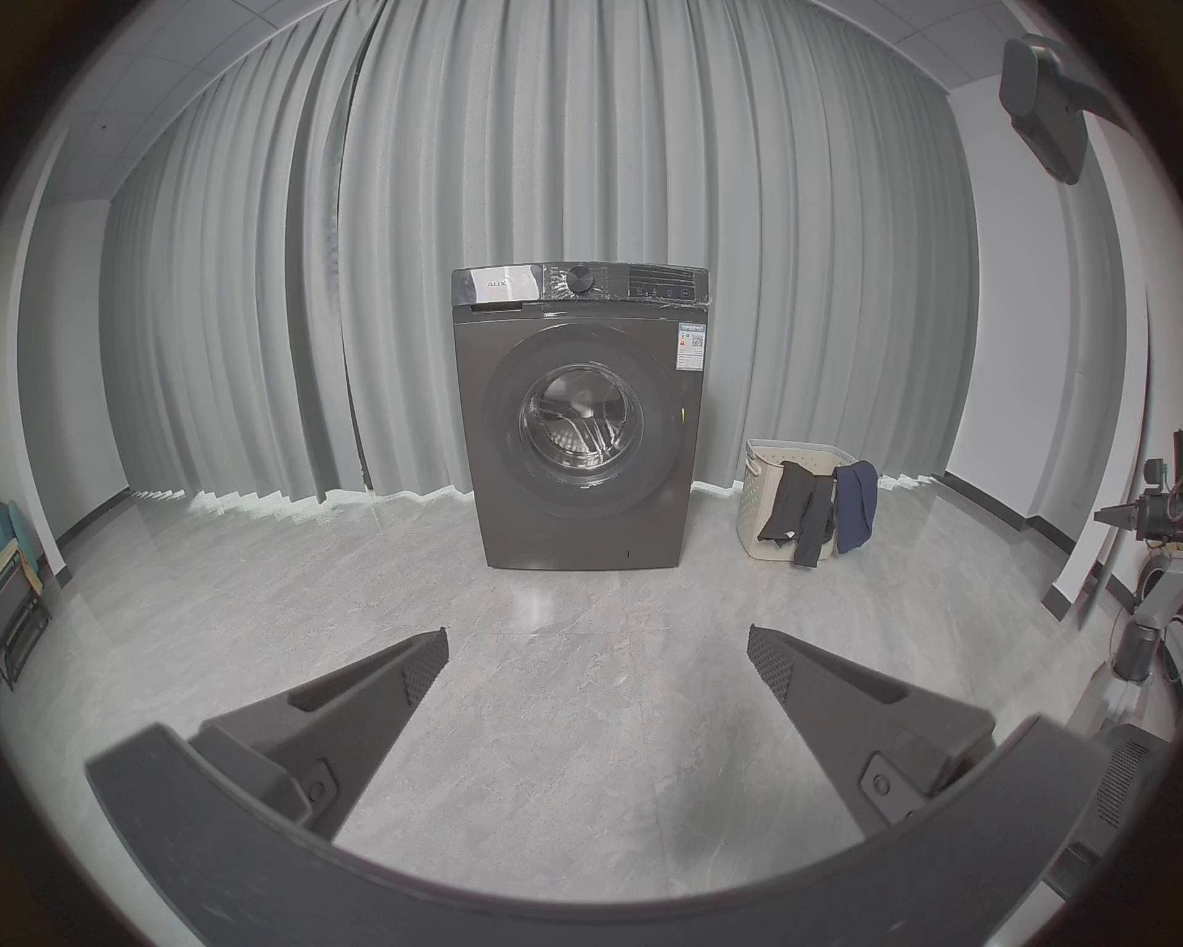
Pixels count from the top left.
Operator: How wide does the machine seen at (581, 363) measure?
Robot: around 22.7 in
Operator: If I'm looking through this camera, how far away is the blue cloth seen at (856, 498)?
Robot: around 31.1 in
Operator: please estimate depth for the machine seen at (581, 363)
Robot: around 27.1 in
